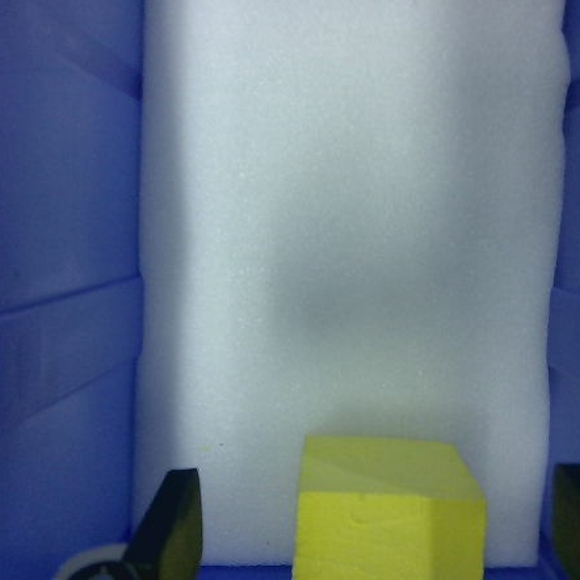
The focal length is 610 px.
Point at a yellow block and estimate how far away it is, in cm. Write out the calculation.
Location: (390, 508)
Edge pixels: (298, 508), (484, 508)
Size in the image = 484 − 298 = 186 px
Real size ≈ 5.9 cm
Distance = focal length × real size ÷ size in the image = 610 × 5.9 ÷ 186 = 19.3 cm
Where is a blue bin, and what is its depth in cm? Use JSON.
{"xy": [40, 294], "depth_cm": 17.3}
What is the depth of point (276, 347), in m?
0.250
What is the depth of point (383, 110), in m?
0.245
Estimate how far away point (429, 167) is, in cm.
24.6
